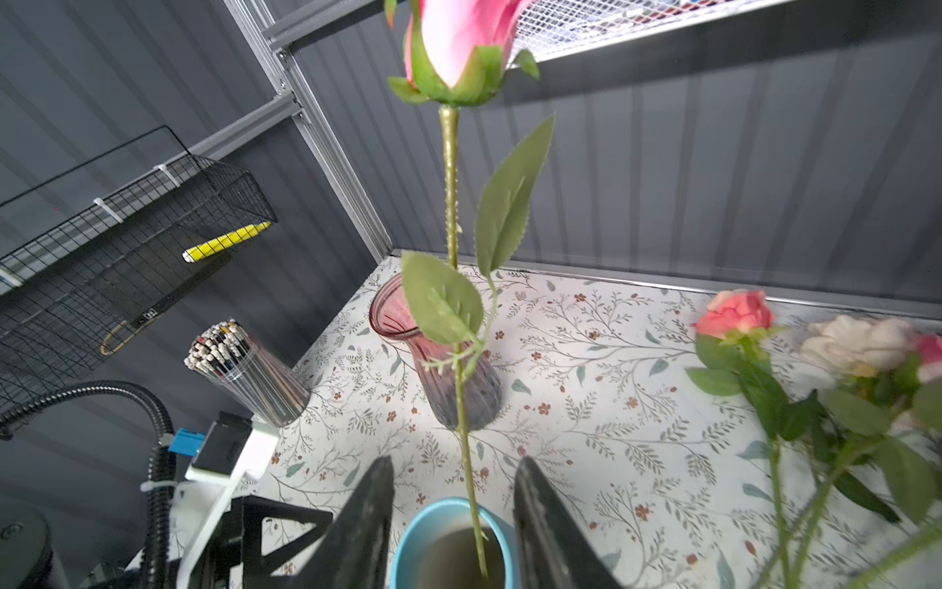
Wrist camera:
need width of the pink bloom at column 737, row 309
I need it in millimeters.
Maybe 47 mm.
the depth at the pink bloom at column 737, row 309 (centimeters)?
Roughly 40.0 cm from the viewpoint.
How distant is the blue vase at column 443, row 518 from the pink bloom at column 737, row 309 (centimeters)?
I get 41.4 cm.
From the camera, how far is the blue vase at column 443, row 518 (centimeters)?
That's 21.3 cm.
